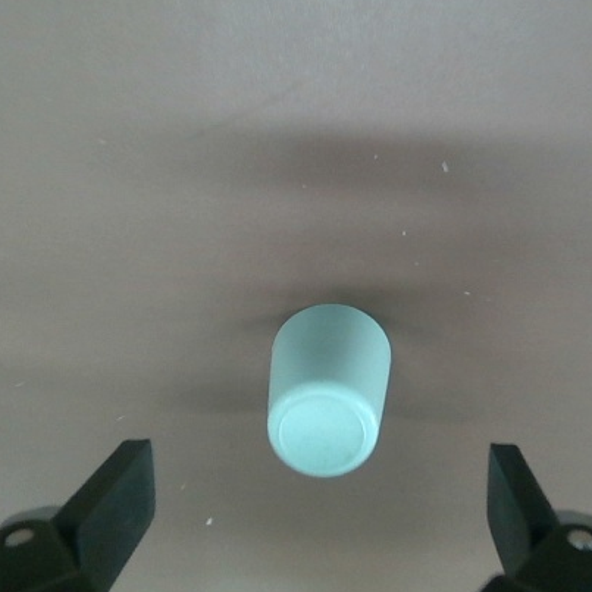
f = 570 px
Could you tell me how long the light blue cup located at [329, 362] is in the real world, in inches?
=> around 4.0 inches
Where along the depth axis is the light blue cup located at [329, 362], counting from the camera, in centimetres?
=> around 29.7 centimetres
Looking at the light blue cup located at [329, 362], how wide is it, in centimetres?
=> around 6.3 centimetres
